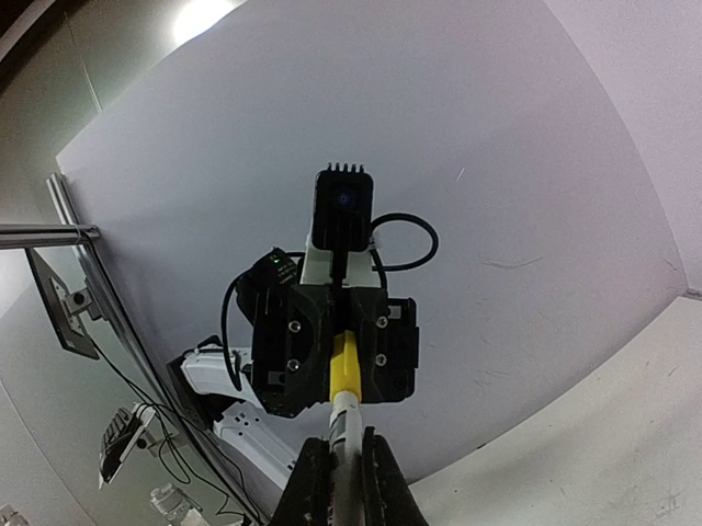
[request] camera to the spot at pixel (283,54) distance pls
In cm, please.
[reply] 61.6
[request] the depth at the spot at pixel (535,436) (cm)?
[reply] 55.2
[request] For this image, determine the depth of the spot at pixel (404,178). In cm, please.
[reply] 62.7
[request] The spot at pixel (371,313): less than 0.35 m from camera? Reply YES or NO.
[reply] YES.
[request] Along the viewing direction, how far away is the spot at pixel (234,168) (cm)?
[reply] 63.6
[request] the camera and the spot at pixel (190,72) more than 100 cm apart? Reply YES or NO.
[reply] NO.
